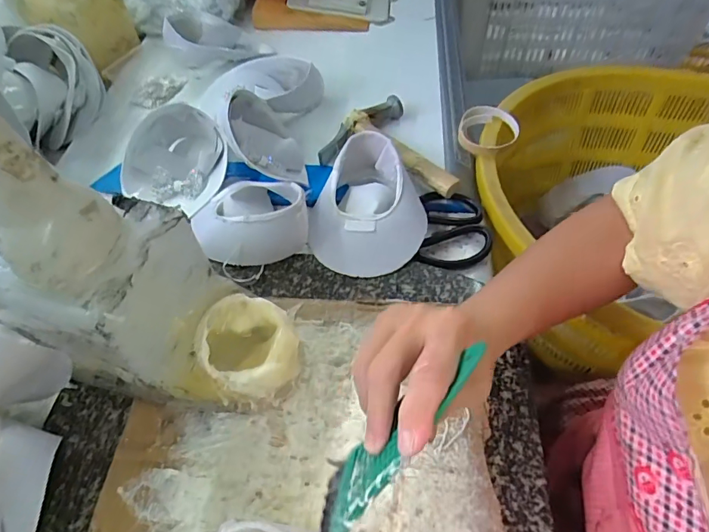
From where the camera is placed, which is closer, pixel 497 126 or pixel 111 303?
pixel 111 303

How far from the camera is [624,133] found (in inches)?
28.98

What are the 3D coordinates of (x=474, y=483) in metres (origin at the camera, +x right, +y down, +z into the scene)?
(0.085, 0.154, 0.323)

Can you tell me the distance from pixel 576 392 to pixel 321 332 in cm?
28.4

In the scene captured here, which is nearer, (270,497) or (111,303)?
(111,303)

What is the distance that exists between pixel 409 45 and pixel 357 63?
10.4cm

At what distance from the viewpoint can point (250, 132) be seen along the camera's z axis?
51.7 cm

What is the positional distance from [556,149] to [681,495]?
0.626 metres

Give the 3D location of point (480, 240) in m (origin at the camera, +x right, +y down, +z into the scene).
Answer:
(0.135, -0.027, 0.490)

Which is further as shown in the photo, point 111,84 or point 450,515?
point 111,84

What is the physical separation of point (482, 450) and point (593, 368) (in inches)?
11.45

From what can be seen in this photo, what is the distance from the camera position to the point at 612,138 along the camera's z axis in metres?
0.744

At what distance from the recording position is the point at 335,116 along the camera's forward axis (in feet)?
2.035

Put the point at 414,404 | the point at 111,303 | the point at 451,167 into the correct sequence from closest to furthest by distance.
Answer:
the point at 414,404 < the point at 111,303 < the point at 451,167

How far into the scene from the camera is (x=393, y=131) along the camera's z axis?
2.005ft

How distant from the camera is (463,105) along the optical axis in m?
1.219

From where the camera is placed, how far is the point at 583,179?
2.618 ft

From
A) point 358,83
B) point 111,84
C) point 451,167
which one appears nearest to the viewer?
point 451,167

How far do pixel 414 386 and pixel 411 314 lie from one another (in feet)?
0.166

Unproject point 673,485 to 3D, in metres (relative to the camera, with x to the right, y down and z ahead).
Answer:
(0.158, 0.109, 0.226)

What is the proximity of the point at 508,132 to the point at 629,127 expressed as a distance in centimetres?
26.9

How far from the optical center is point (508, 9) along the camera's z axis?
1267 mm

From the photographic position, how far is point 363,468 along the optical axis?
0.248m
